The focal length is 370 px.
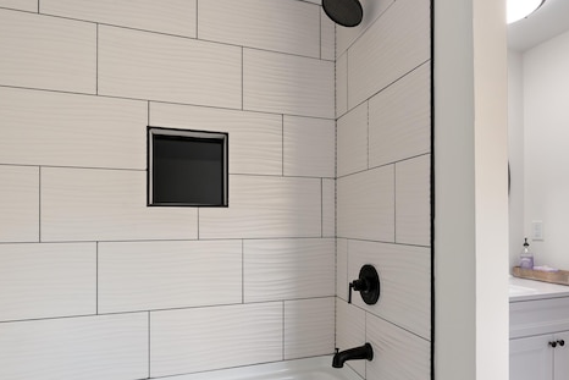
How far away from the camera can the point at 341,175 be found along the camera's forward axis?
165 centimetres

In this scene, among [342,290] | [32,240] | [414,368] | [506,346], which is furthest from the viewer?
[342,290]

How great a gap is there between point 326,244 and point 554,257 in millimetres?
1577

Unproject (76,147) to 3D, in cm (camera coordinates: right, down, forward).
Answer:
(-76, -15, 142)

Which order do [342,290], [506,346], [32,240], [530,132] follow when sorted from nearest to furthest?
[506,346] → [32,240] → [342,290] → [530,132]

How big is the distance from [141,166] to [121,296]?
498mm

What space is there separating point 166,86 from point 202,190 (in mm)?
432

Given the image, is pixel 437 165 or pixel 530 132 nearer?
pixel 437 165

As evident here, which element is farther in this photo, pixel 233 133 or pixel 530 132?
pixel 530 132

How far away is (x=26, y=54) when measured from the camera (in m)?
1.40

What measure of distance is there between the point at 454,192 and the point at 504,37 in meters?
0.41

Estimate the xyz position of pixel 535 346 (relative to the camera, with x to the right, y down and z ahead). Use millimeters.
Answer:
(1219, 758, 1689)

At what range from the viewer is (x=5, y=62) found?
1380 mm

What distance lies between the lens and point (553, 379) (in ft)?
5.59

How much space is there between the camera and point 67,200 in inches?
55.2

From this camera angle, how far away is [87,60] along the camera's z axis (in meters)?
1.46

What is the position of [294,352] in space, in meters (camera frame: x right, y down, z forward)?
(0.05, 0.72, 1.61)

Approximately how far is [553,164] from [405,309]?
176 cm

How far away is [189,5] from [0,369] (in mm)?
1513

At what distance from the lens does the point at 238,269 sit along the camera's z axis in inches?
61.4

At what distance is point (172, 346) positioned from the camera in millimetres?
1470

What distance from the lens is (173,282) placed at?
1.49m

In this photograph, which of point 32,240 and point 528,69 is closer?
point 32,240
